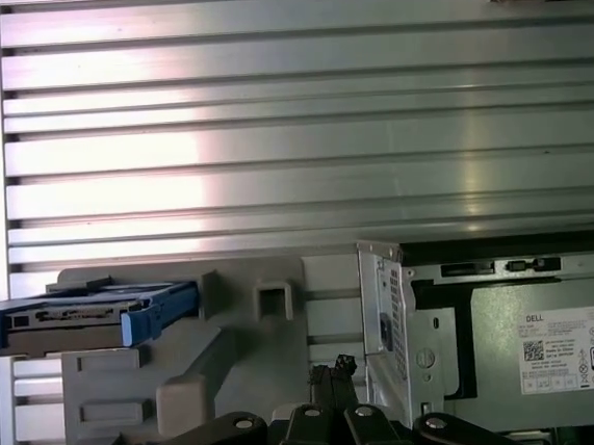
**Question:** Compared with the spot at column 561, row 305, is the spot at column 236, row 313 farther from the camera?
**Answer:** yep

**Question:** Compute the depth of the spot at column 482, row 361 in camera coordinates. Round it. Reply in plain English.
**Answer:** About 0.21 meters from the camera.

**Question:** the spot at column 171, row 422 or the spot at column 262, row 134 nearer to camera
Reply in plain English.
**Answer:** Pretty sure it's the spot at column 171, row 422.

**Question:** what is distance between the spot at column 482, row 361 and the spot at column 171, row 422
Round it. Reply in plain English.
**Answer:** I get 0.17 meters.

